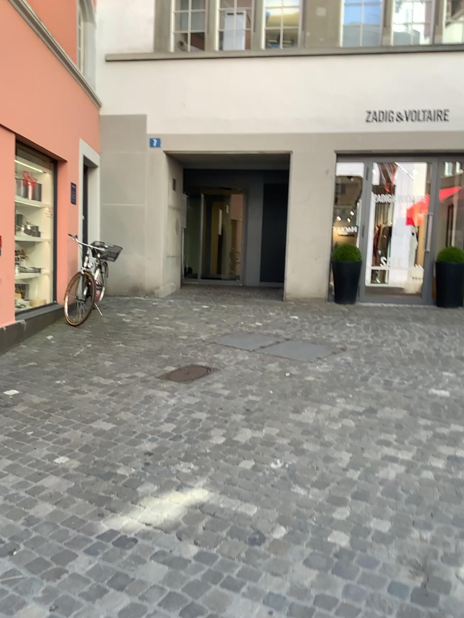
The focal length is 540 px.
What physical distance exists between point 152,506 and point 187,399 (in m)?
1.52

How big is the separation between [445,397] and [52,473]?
9.31ft

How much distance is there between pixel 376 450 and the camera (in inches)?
126

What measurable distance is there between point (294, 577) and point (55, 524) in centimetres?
110

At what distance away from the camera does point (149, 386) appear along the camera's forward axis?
14.3 feet

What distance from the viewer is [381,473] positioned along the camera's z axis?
2.92m

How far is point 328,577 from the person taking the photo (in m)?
2.09

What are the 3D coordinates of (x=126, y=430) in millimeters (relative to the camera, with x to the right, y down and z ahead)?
(-679, 783, 3504)

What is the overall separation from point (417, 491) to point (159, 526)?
1.29m

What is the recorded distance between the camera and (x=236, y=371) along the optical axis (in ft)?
15.7

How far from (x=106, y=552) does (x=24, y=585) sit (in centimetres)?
33

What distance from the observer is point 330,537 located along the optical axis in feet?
7.72

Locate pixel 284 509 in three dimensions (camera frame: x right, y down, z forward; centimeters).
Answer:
(25, 95, 257)

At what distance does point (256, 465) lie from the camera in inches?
119

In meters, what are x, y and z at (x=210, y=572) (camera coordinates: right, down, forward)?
(-0.08, 1.03, 2.12)

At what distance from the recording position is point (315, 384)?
4.44 m

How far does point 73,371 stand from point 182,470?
2.15 meters

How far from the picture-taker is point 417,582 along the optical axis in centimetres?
206
